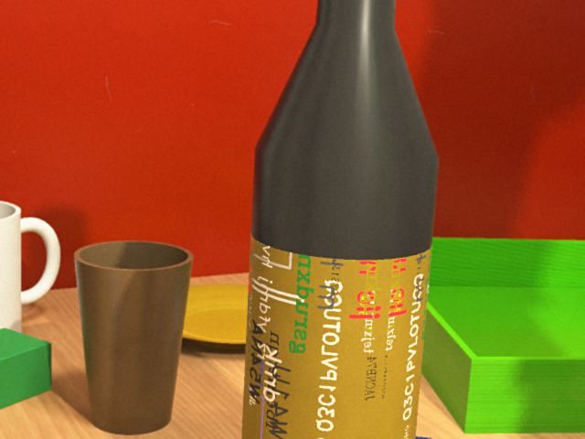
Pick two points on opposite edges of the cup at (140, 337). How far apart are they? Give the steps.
Actual size ≈ 5.5 cm
Edge pixels: (82, 337), (181, 337)
Apparent size = 181 − 82 = 99 px
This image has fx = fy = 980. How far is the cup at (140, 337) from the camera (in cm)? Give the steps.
Distance = focal length × actual size ÷ apparent size = 980 × 5.5 ÷ 99 = 54.4 cm
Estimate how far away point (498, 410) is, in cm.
58.3
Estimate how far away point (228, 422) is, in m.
0.58
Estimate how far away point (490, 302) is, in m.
0.84
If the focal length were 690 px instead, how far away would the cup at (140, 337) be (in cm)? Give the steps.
Distance = focal length × actual size ÷ apparent size = 690 × 5.5 ÷ 99 = 38.3 cm
